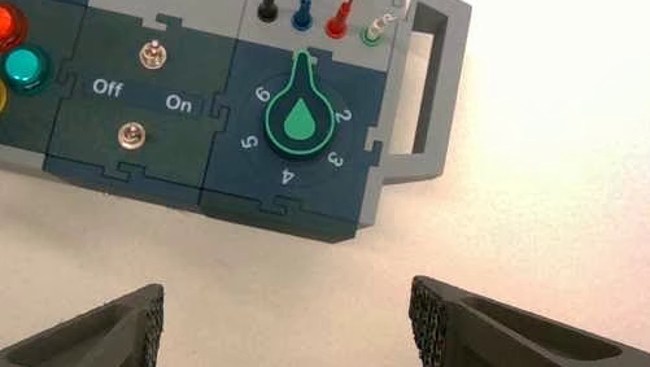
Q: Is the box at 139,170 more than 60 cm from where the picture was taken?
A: no
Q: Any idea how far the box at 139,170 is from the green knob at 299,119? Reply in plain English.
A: As the crow flies, the box at 139,170 to the green knob at 299,119 is 10.4 cm.
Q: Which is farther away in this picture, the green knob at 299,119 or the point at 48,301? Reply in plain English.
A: Of the green knob at 299,119 and the point at 48,301, the one with the larger depth is the point at 48,301.
